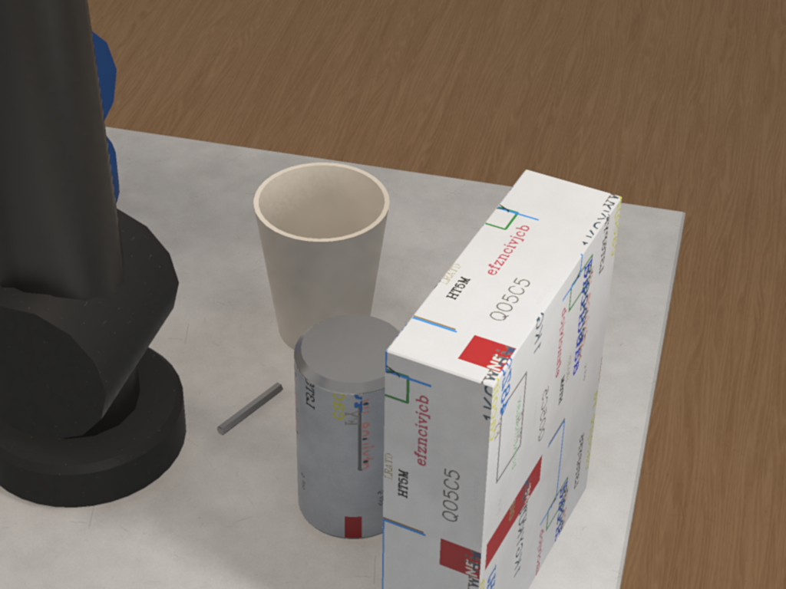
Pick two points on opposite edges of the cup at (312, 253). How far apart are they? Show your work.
Physical size: about 7.6 cm
Edge pixels: (266, 263), (382, 240)
Size in pixels = sqrt((382 - 266)^2 + (263 - 240)^2) = 118 px
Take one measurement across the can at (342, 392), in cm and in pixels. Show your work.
Physical size: about 13.2 cm
Edge pixels: (329, 535), (350, 315)
Size in pixels = sqrt((350 - 329)^2 + (535 - 315)^2) = 221 px
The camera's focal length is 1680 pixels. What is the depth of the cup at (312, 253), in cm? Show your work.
Depth = focal length * physical size / size in pixels = 1680 * 7.6 / 118 = 108.2 cm
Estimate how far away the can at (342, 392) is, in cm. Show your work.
Depth = focal length * physical size / size in pixels = 1680 * 13.2 / 221 = 100.3 cm
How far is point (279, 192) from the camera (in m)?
1.09
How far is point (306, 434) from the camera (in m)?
0.94
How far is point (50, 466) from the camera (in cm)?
97.2
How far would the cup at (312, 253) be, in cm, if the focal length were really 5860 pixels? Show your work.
Depth = focal length * physical size / size in pixels = 5860 * 7.6 / 118 = 377.4 cm
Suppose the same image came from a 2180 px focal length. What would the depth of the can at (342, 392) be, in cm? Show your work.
Depth = focal length * physical size / size in pixels = 2180 * 13.2 / 221 = 130.2 cm
